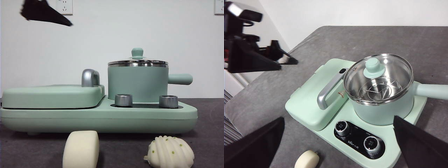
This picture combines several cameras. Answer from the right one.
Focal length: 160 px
> Estimate how much forward motion is left before the fingertips draw level with the smooth bun near (307, 160).
A: 19.2 cm B: 38.6 cm
A
> Measure how far the smooth bun near (307, 160) sits above or below the gripper's centerline in the wrist view.
A: 24.6 cm down B: 24.6 cm up
A
> Estimate how far the smooth bun near (307, 160) sits to the left or right of the gripper tips.
A: 7.8 cm left B: 7.8 cm right
A
